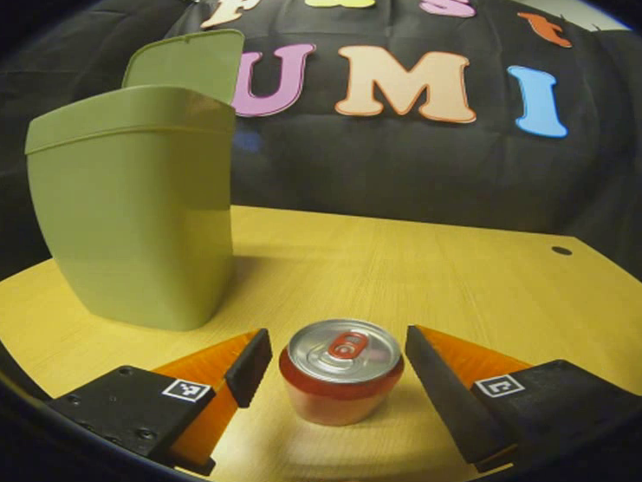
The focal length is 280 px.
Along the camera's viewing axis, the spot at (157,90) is 14.6 cm out.
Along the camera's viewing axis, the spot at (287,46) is 56.0 cm out.
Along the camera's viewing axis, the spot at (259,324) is 27.9 cm out.
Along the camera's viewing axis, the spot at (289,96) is 63.8 cm out.
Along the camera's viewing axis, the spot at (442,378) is 9.1 cm out.
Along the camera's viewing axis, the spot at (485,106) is 52.5 cm out.
